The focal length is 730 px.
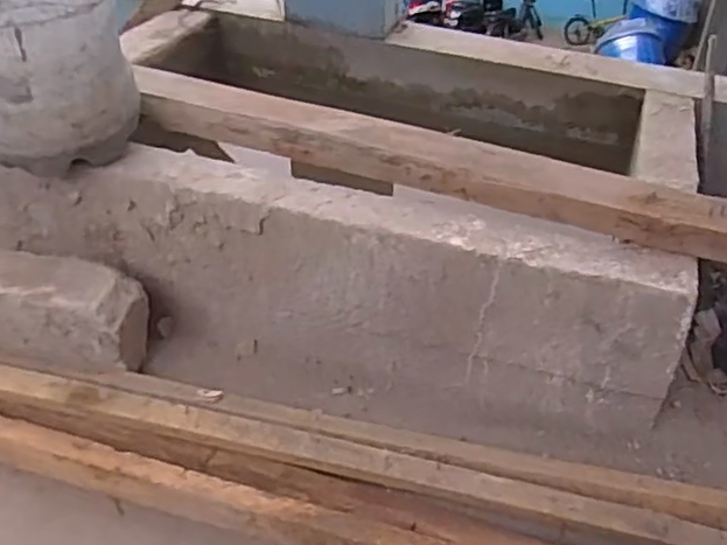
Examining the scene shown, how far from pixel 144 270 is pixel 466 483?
64.9 cm

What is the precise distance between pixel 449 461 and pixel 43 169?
0.736m

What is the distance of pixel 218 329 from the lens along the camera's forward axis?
4.264 ft

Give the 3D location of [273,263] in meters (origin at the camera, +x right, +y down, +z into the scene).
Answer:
(-0.137, -0.017, 1.176)

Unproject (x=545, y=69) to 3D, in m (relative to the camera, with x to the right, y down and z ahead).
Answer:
(0.411, -0.459, 1.593)

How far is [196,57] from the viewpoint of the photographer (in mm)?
1757

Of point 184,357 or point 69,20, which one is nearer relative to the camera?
point 69,20

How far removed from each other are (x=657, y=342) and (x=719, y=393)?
0.996 feet

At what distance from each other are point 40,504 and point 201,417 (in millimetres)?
255

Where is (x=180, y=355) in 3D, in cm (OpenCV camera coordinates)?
(-31.4, 14.1, 134.2)

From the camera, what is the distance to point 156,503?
1.046m

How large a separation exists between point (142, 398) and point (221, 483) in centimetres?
17.4

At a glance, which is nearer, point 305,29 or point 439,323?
point 439,323

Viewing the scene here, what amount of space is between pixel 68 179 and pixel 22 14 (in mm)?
265

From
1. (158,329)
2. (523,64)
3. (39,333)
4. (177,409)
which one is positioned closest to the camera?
(177,409)

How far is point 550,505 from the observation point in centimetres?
97.5

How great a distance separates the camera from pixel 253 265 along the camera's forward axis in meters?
1.195

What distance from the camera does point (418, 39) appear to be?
5.452 ft

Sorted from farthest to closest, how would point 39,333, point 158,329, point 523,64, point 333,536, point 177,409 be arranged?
1. point 523,64
2. point 158,329
3. point 39,333
4. point 177,409
5. point 333,536

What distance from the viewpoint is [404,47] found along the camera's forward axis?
1.692 meters

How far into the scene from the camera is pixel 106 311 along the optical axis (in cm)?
115.3

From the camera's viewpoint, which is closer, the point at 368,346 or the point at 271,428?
the point at 271,428

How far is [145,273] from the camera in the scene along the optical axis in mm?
1286
